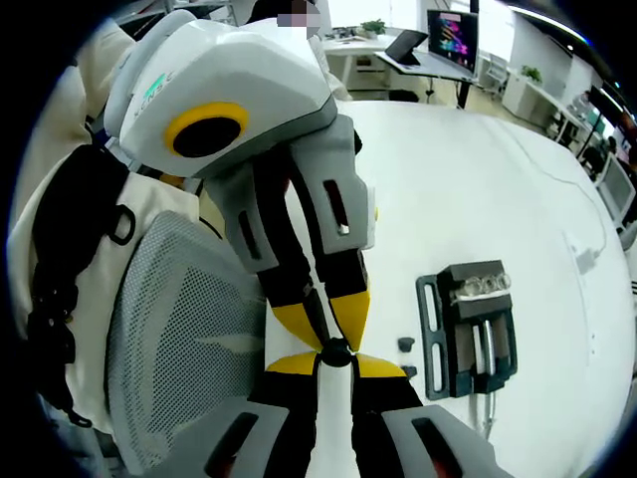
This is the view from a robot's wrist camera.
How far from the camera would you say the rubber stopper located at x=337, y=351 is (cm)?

11.4 centimeters

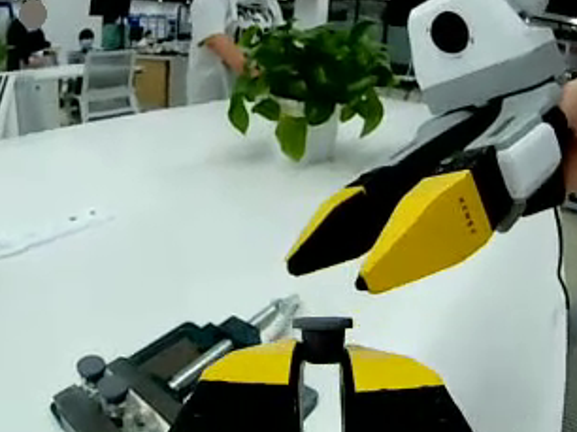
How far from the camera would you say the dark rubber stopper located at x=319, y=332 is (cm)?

11.8 centimeters

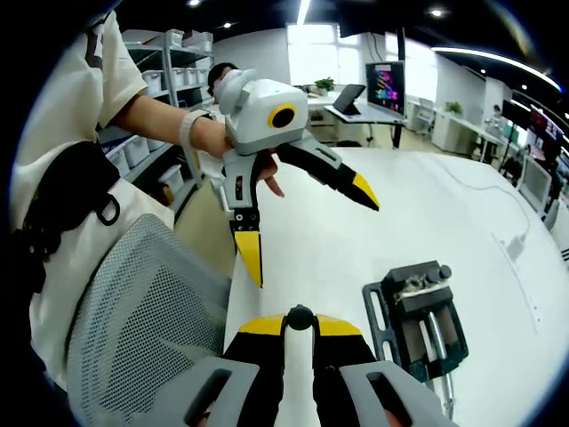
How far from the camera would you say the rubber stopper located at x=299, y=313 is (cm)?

11.7 centimeters

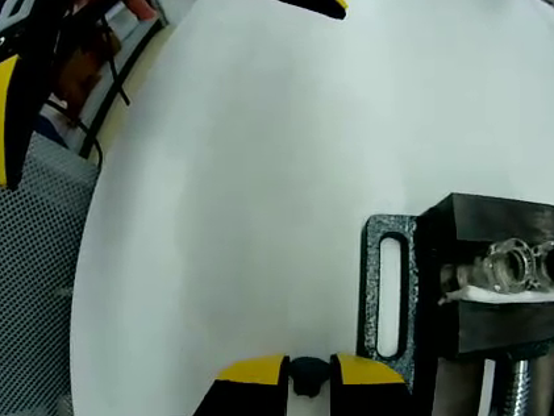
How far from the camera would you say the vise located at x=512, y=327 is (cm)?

6.7 centimeters

